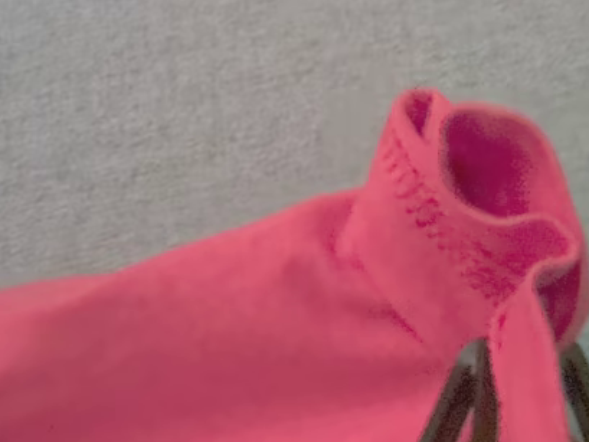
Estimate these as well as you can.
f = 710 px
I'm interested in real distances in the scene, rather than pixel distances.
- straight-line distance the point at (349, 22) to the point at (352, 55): 1.1 centimetres
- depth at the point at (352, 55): 18.1 centimetres
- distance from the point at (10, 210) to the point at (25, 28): 6.0 centimetres
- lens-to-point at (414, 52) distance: 17.6 centimetres
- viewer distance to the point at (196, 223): 17.1 centimetres
